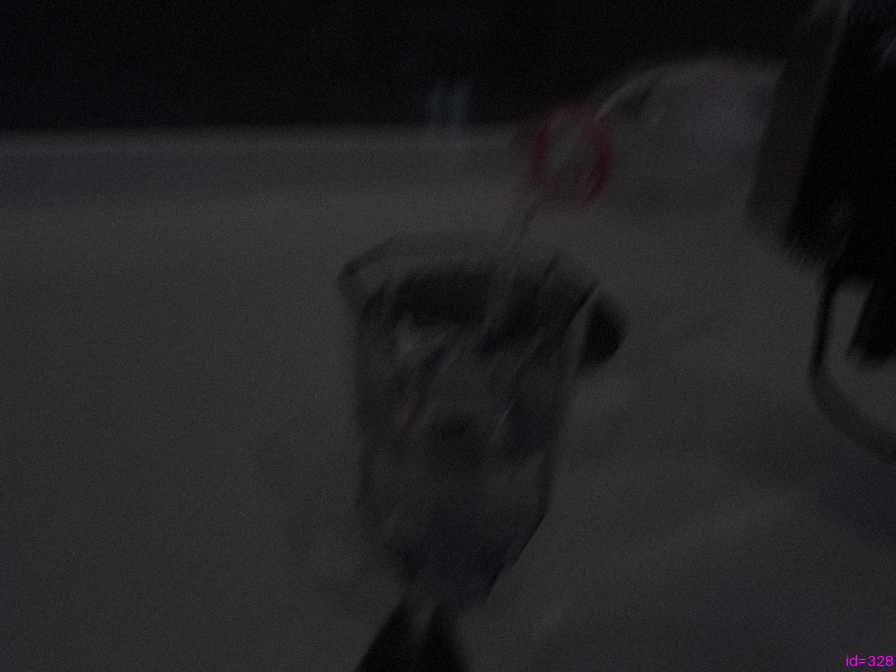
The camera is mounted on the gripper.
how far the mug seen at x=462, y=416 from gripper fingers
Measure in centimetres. 9.3 cm
